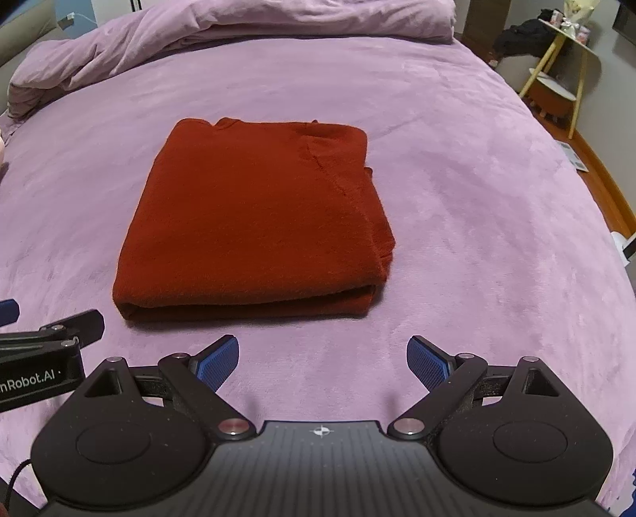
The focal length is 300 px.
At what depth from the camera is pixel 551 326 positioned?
0.689ft

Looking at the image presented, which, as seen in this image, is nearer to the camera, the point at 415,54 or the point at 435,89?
the point at 435,89

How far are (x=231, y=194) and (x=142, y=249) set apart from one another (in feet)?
0.289

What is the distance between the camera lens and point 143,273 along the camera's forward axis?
0.204 metres

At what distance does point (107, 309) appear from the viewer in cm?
23.1

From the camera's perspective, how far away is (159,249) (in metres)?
0.211

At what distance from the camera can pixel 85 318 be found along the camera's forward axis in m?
0.126

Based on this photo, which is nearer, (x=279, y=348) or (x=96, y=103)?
(x=279, y=348)

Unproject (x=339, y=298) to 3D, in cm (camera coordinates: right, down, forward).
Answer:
(1.4, 2.2, 22.5)

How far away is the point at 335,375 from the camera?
207 millimetres

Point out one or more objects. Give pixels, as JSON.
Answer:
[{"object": "yellow-legged side table", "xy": [581, 85]}]

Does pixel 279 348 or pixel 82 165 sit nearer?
pixel 279 348

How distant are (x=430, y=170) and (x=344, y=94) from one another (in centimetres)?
21.1

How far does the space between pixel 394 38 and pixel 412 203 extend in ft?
2.182

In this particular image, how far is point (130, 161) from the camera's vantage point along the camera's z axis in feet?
1.145

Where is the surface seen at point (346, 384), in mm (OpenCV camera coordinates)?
(18, 84, 203)

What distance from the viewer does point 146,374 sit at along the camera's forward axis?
0.257 ft

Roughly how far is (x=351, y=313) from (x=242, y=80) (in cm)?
48.3
